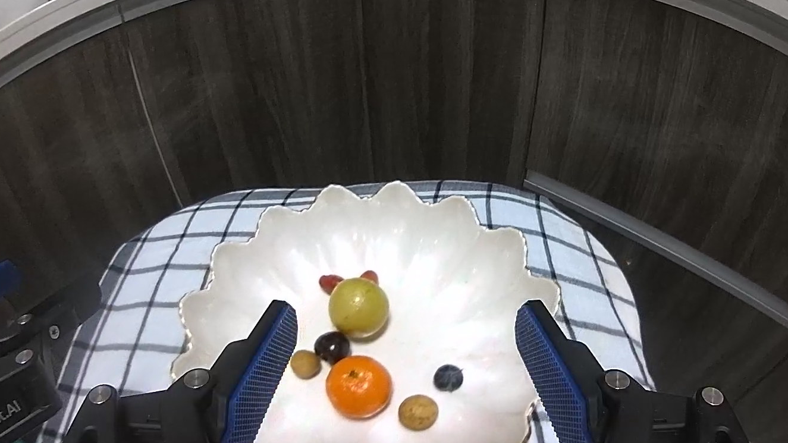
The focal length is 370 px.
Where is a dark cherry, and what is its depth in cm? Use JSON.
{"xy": [333, 345], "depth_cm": 25.9}
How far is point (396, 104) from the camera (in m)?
0.714
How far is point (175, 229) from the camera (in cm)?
39.9
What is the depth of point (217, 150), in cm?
56.3
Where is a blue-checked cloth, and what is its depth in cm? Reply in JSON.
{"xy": [121, 348], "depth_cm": 25.9}
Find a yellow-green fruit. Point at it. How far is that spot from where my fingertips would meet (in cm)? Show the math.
Where the fingertips would meet: pixel (409, 304), depth ≈ 12.9 cm
Yellow-green fruit: pixel (359, 302), depth ≈ 26.7 cm
Forward = object depth − fingertip depth = 26.7 − 12.9 = 13.8 cm
Right of the fingertips ≈ -3.6 cm
Down from the fingertips ≈ 3.8 cm
Total distance = √(forward² + right² + down²) = √(13.8² + (-3.6)² + 3.8²) = 14.8 cm
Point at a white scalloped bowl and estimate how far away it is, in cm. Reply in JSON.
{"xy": [455, 281], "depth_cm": 32.1}
